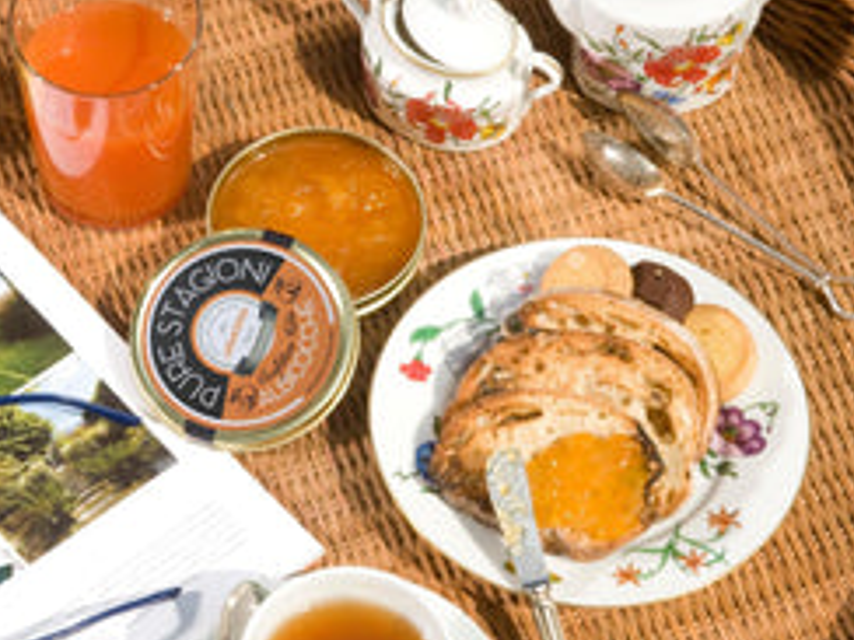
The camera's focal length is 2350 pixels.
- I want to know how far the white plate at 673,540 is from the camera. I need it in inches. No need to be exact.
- Around 41 in.
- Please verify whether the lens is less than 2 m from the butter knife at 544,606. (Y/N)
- Y.
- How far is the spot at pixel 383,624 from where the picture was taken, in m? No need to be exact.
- Around 0.99 m.
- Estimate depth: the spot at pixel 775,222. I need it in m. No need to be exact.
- Around 1.14 m.
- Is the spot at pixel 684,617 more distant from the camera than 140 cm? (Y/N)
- N.
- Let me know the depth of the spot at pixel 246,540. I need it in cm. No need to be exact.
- Around 107 cm.
